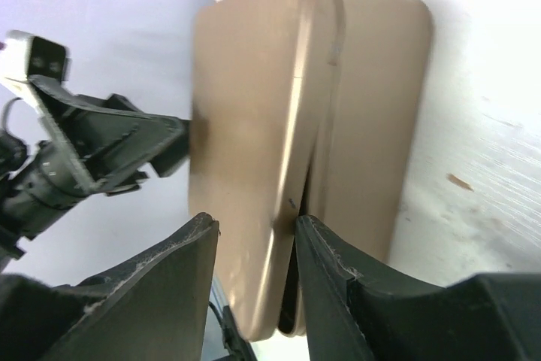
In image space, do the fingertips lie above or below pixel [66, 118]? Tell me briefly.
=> The fingertips appear below pixel [66, 118] in the image.
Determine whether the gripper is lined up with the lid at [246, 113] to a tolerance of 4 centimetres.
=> Yes
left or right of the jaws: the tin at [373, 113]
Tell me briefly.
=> For the tin at [373, 113], it's right.
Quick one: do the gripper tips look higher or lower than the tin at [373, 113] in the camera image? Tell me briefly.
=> In the camera image, the gripper tips appear lower than the tin at [373, 113].
